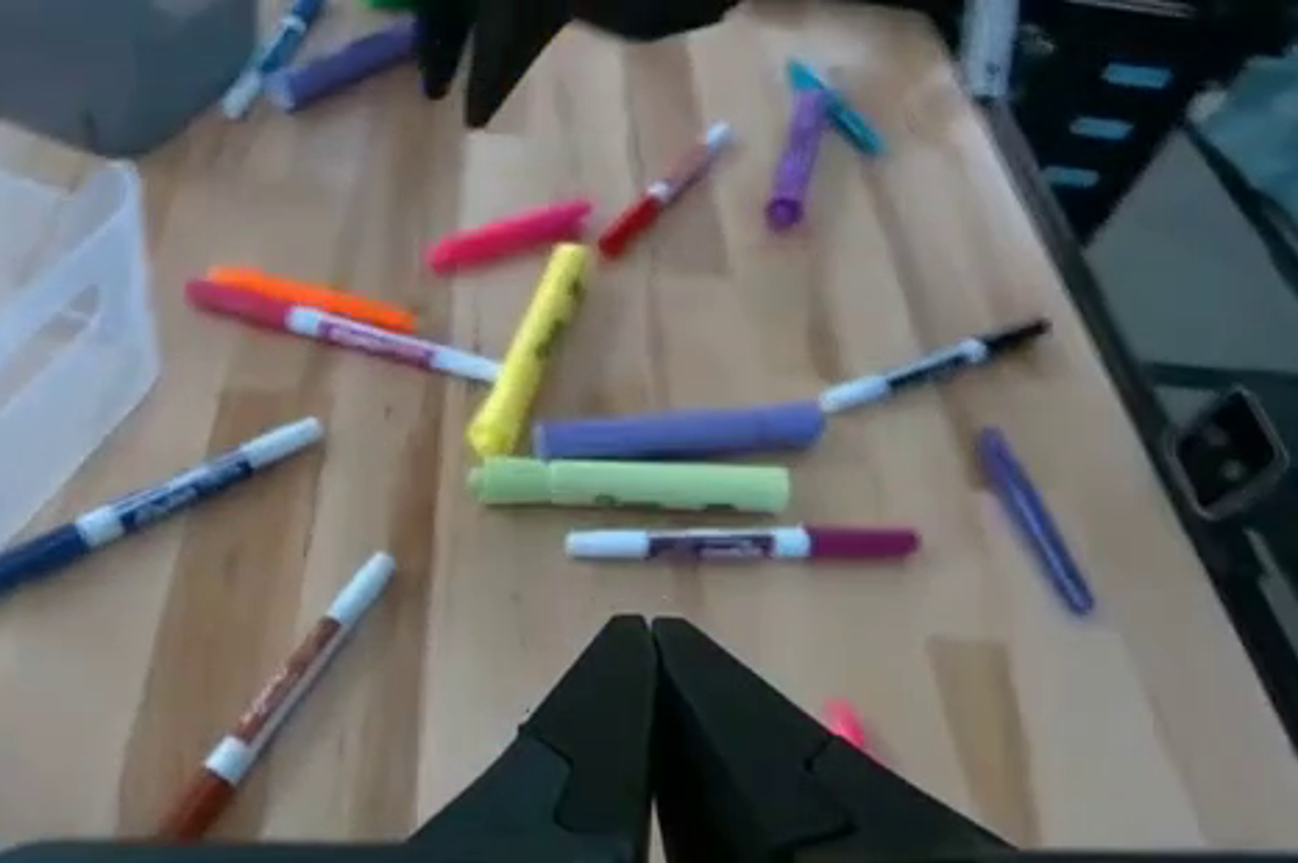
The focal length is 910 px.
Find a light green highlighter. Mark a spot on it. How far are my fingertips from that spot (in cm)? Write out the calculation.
Where the fingertips would meet: pixel (664, 667), depth ≈ 11.0 cm
Light green highlighter: pixel (508, 483), depth ≈ 33.3 cm
Ahead = object depth - fingertip depth = 33.3 - 11.0 = 22.3 cm
Right of the fingertips ≈ -3.7 cm
Down from the fingertips ≈ -2.9 cm
Straight-line distance = √(ahead² + right² + down²) = √(22.3² + (-3.7)² + (-2.9)²) = 22.8 cm
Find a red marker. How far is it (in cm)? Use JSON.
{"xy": [706, 151], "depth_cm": 48.9}
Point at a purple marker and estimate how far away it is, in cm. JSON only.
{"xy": [811, 101], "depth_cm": 51.9}
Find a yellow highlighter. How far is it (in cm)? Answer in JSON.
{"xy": [497, 430], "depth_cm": 34.5}
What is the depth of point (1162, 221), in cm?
212.4
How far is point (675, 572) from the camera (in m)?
0.34
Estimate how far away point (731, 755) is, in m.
0.07
